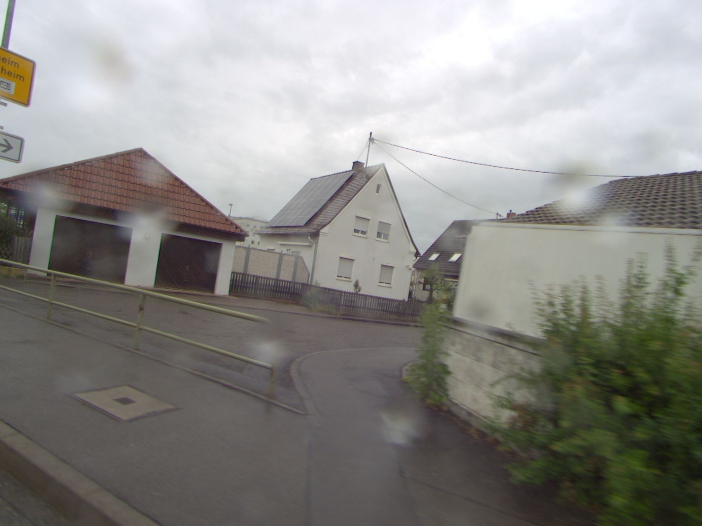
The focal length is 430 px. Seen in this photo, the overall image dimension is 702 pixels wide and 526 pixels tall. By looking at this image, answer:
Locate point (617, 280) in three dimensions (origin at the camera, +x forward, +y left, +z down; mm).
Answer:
(4589, -2816, 176)

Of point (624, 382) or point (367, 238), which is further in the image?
point (367, 238)

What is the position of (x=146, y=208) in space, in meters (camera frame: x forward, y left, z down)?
(16.62, 7.86, -2.00)

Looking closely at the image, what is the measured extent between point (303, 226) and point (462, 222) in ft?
89.8

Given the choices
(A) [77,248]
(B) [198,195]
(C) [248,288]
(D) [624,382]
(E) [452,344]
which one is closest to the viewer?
(D) [624,382]

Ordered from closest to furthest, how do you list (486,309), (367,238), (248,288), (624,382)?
(624,382)
(486,309)
(248,288)
(367,238)

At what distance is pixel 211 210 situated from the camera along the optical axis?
18336mm

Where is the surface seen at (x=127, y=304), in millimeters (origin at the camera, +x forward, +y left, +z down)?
(11648, 6059, 1094)

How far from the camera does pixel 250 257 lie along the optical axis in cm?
2316

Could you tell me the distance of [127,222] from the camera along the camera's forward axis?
16.3 metres

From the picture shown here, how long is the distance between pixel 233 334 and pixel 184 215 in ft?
32.2

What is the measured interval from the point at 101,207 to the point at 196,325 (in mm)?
8841

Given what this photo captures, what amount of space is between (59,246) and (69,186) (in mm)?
2068

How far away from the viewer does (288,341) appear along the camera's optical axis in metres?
9.57

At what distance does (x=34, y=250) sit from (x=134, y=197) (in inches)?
146

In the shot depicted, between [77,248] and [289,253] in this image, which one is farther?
[289,253]

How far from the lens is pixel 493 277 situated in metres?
5.98

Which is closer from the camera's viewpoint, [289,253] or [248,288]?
[248,288]

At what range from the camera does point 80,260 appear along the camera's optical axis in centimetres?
1581

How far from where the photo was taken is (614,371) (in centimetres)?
305

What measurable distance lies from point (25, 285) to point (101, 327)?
6842 millimetres

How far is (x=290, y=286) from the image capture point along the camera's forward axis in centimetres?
2216

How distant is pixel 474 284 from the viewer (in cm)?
622
